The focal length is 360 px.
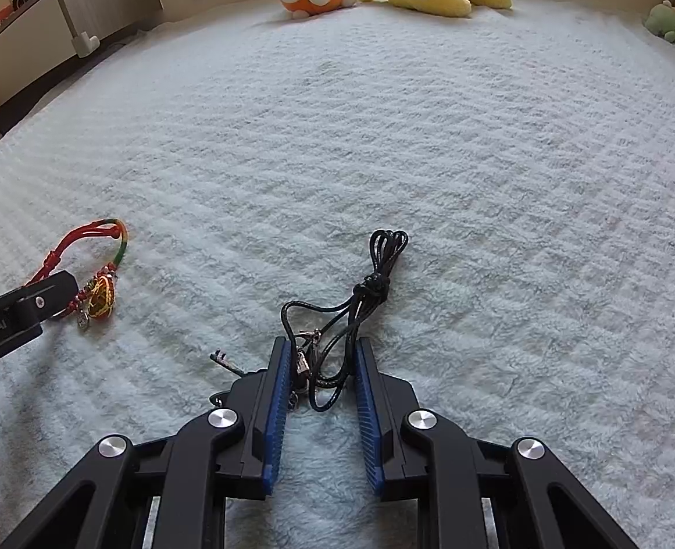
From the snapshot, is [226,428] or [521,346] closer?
[226,428]

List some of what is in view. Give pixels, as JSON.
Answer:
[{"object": "black cord necklace", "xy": [365, 298]}]

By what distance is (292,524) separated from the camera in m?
0.08

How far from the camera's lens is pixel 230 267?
0.481 ft

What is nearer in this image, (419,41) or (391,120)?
(391,120)

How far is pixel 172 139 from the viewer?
239 mm

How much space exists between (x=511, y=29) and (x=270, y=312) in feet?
1.58

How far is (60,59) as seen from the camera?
513 mm

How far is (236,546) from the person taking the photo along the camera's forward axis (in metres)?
0.08

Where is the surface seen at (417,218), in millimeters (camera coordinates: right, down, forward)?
(35, -24, 151)

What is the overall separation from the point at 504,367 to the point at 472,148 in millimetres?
127

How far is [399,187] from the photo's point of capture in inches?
6.53

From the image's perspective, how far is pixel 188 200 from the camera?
183mm

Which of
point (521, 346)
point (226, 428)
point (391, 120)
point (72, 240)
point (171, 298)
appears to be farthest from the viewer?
point (391, 120)

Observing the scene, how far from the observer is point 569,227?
5.42 inches

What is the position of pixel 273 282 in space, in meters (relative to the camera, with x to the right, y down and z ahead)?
(-0.025, 0.003, 0.139)

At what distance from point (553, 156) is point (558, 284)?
9.5 centimetres
